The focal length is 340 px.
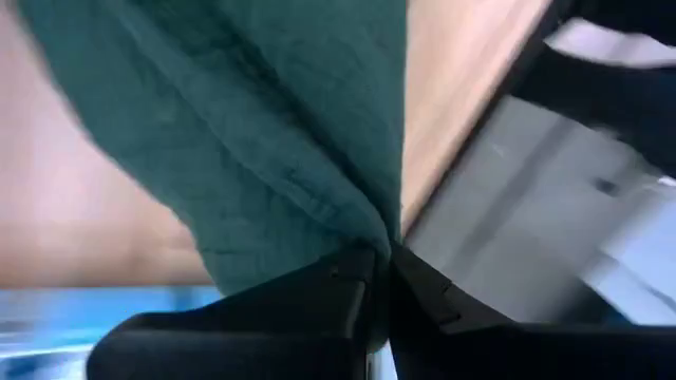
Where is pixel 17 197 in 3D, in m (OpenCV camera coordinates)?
(-0.156, 0.002, 0.164)

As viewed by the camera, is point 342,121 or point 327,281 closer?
point 327,281

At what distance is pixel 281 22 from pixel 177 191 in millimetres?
88

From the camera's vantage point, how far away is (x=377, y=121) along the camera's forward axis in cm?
12.7

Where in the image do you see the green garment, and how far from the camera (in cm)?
(364,238), 10.2 cm

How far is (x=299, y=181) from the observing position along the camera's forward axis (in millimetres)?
124

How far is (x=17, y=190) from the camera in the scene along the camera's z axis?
0.161m

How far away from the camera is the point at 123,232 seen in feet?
0.645

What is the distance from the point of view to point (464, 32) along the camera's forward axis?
0.201m

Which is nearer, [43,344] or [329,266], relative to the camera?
[329,266]

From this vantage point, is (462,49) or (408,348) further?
(462,49)

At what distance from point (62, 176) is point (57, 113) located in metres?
0.034

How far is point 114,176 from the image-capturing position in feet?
0.574

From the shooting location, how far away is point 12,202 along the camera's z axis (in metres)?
0.164

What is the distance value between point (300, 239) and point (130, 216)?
0.404 feet

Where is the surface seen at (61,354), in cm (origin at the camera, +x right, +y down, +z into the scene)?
(-13.5, 7.8, 16.4)

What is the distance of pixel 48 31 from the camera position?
0.420 feet

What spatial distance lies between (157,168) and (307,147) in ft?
0.261
